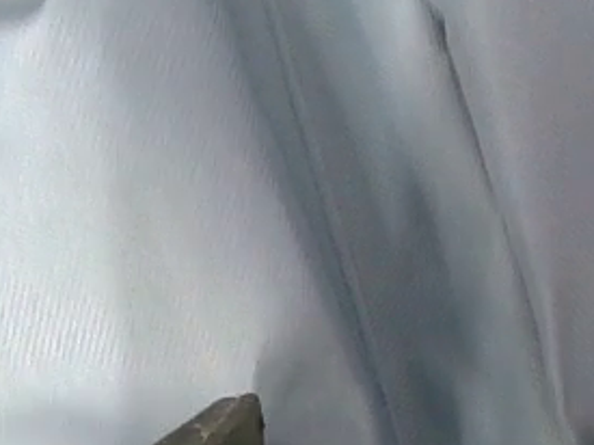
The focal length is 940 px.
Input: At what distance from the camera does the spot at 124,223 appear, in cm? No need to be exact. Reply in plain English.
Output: The range from the camera to the spot at 124,223 is 16 cm.
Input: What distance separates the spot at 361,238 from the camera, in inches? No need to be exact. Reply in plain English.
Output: The z-distance from the camera to the spot at 361,238 is 7 in.
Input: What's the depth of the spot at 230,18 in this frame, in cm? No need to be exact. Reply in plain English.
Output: In this image, the depth of the spot at 230,18 is roughly 18 cm.
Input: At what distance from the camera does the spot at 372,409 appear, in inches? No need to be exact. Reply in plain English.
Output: From the viewpoint of this photo, the spot at 372,409 is 6 in away.
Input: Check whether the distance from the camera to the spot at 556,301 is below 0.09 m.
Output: no
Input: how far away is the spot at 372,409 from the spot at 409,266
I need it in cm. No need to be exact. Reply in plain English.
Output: The vector from the spot at 409,266 to the spot at 372,409 has a length of 3 cm.
